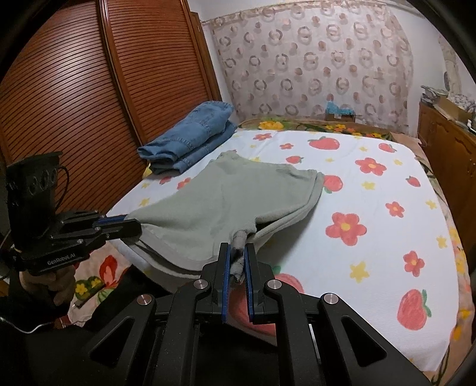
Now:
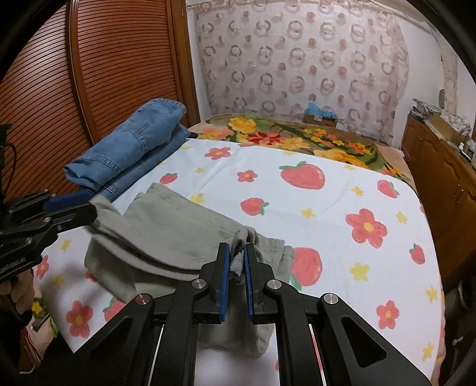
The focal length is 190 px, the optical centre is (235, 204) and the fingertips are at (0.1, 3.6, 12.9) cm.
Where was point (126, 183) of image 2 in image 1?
[196, 158]
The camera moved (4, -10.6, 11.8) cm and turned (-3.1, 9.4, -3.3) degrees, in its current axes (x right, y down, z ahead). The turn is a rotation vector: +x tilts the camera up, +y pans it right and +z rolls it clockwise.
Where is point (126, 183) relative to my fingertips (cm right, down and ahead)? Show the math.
In image 1: (196, 158)
Lens distortion: large, but it mostly cancels out here
With the camera's turn undone = (196, 158) rotated by (3.1, -9.4, 3.3) degrees = (164, 141)
Disparity in y = 141 − 183 = -42 px
Pixels from centre = 141 − 204 = -63 px
Depth = (focal length × move down − pixels from centre × move ahead) ÷ disparity = (190 × (-10.6) − (-63) × 11.8) ÷ (-42) = (-2014 − (-743.4)) ÷ (-42) = -1270.6 ÷ (-42) = 30.3 cm
Right of the camera ≈ -19.9 cm
Down from the camera ≈ -3.7 cm
Offset = (right, down, depth) − fingertips = (-19.9, -3.7, 30.3) − (0.1, 3.6, 12.9) = (-20.0, -7.3, 17.4) cm
Is that point where the fingertips would close? no
